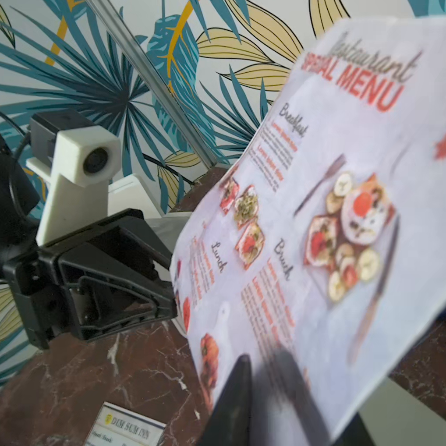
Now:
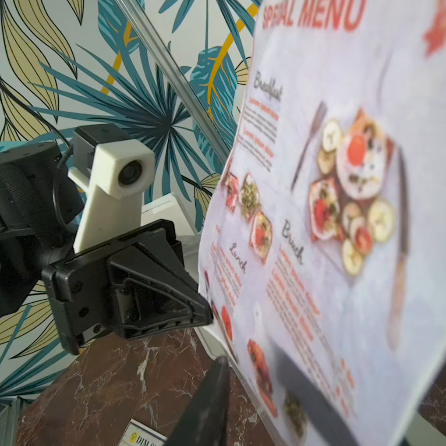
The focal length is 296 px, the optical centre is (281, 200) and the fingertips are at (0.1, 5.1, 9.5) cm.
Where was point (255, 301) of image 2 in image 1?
[225, 300]
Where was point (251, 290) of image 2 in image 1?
[224, 289]
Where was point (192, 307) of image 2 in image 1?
[156, 301]
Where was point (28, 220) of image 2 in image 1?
out of view
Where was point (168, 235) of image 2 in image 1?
[136, 224]
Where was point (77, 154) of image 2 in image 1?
[35, 142]
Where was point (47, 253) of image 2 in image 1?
[5, 251]
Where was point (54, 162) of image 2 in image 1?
[0, 154]
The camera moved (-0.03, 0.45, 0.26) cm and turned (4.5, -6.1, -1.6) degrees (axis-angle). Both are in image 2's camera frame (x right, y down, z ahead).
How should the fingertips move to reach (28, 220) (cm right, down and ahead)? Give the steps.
In image 1: out of view, so can't triangulate
Estimated depth ≈ 23.7 cm
Right of the camera = (x − centre x) × depth ÷ focal length = (28 − 281) × 23.7 ÷ 296 = -20.3 cm
Down from the camera = (y − centre y) × depth ÷ focal length = (220 − 200) × 23.7 ÷ 296 = 1.6 cm
From the fingertips = (right, down, depth) − fingertips = (-20.3, 1.6, 23.7) − (0.1, 5.1, 9.5) = (-20.4, -3.5, 14.2) cm
Between the fingers? no
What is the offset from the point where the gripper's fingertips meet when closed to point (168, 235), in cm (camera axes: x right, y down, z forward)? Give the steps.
In image 1: (136, 224)
Lens distortion: small
Corrected for the turn = (136, 224) rotated by (-4.5, 6.1, 1.6) degrees = (171, 243)
Disparity in y = 243 − 235 = 8 px, too small to triangulate
Estimated depth ≈ 26.2 cm
Right of the camera ≈ -10.1 cm
Down from the camera ≈ 2.9 cm
From the fingertips = (right, down, depth) − fingertips = (-10.1, 2.9, 26.2) − (0.1, 5.1, 9.5) = (-10.2, -2.2, 16.7) cm
Between the fingers? no
